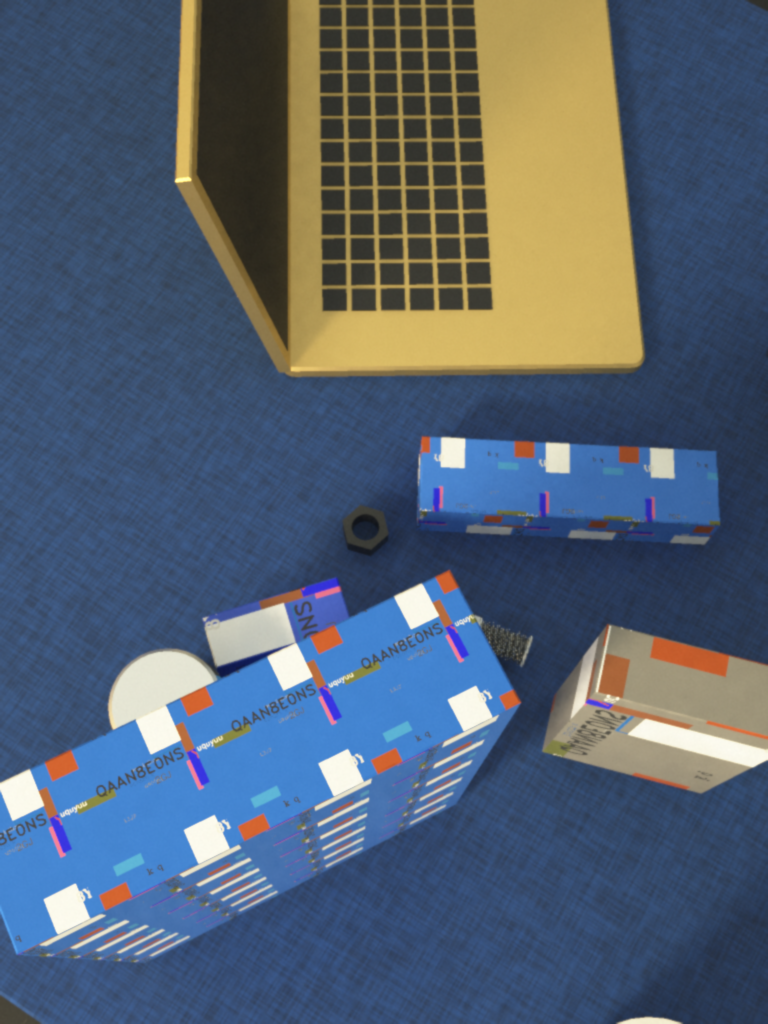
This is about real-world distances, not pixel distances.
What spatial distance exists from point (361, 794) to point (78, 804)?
0.343ft

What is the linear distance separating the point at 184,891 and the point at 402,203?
51.8 cm

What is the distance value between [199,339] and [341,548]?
0.561 feet

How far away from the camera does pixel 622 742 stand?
671 mm

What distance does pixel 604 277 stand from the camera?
0.843m

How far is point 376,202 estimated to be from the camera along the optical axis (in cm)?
85.8

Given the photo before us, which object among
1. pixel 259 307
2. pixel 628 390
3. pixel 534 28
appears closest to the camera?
pixel 259 307

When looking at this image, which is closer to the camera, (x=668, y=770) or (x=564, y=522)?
(x=668, y=770)

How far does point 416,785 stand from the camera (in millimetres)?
544

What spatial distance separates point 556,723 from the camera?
27.97 inches

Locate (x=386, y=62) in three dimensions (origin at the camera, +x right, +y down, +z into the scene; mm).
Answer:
(2, -316, 896)

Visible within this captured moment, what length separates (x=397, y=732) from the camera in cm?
45.5

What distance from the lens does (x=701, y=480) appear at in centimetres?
76.9

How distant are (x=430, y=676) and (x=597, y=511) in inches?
12.74

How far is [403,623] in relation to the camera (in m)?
0.468

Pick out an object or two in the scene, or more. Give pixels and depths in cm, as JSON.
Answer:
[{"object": "box", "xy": [567, 490], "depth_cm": 76.4}]

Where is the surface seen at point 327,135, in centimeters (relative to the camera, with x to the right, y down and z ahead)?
(-3.9, -25.8, 87.4)

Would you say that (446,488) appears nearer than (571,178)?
Yes
